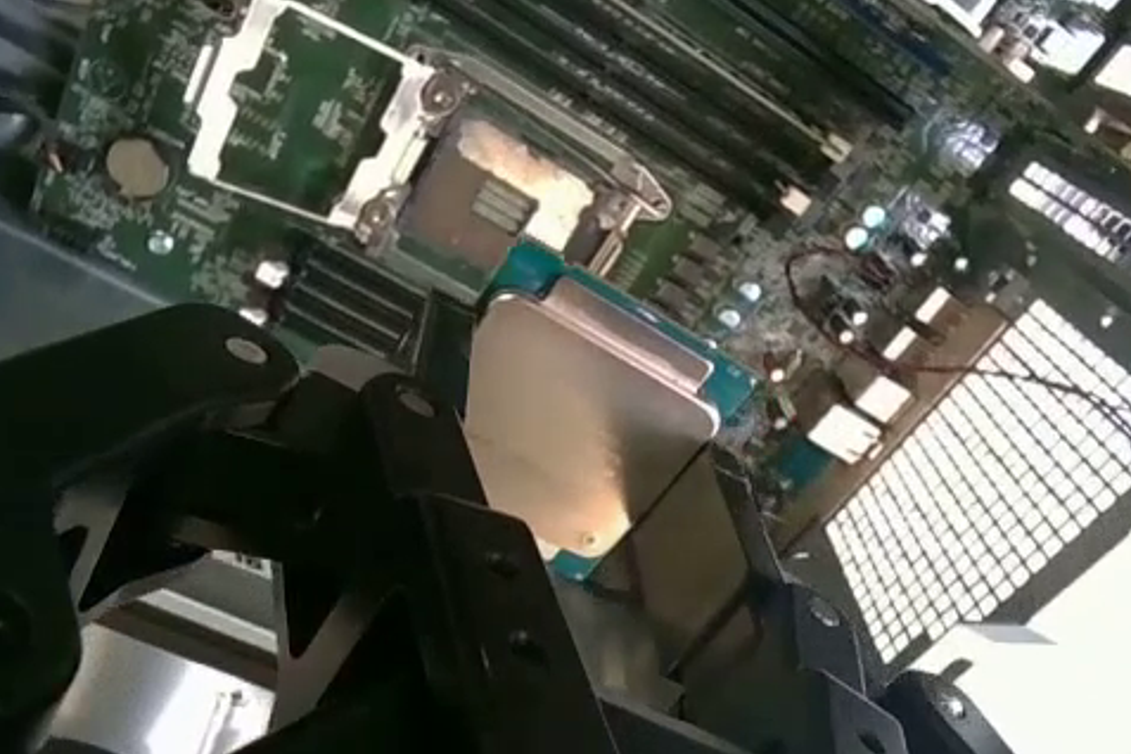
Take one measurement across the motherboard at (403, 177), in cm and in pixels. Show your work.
Physical size ≈ 32.6 cm
Endpoints: (43, 177), (978, 177)
Apparent size = 978 − 43 = 935 px
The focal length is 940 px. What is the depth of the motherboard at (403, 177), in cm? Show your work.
Distance = focal length × physical size / apparent size = 940 × 32.6 / 935 = 32.8 cm
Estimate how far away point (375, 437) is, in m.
0.100
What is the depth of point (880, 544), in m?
0.324
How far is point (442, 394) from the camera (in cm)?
11.6
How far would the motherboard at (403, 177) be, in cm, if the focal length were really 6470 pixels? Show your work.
Distance = focal length × physical size / apparent size = 6470 × 32.6 / 935 = 225.6 cm
